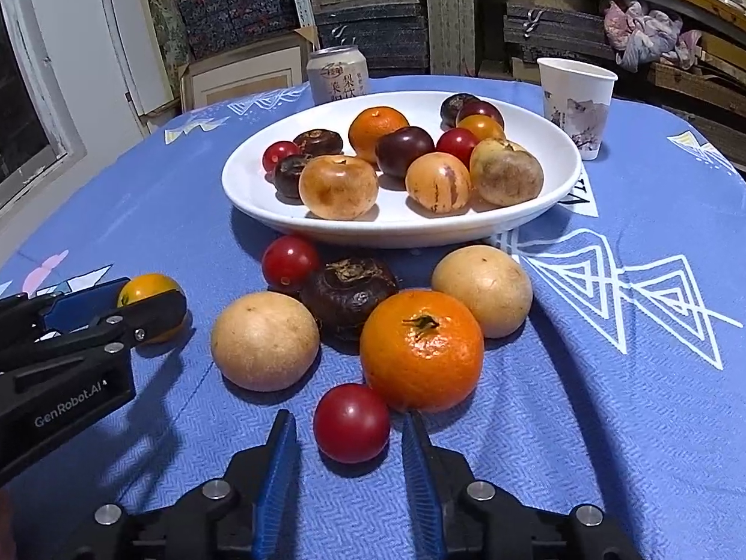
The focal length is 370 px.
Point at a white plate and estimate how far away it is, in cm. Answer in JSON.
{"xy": [389, 224], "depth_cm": 15.6}
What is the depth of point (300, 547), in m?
0.108
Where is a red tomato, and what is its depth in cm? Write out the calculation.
Location: (353, 425)
Edges: (351, 383), (351, 463)
Size in pixels = 463 - 383 = 80 px
True size ≈ 2.6 cm
Distance from the camera = focal length × true size / size in pixels = 370 × 2.6 / 80 = 12.0 cm
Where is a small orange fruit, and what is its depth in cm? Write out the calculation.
Location: (423, 343)
Edges: (359, 348), (483, 353)
Size in pixels = √((483 - 359)² + (353 - 348)²) = 124 px
True size ≈ 4.2 cm
Distance from the camera = focal length × true size / size in pixels = 370 × 4.2 / 124 = 12.5 cm
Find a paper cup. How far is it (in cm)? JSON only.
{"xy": [576, 88], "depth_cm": 20.6}
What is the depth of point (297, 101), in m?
0.448
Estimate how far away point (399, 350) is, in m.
0.116
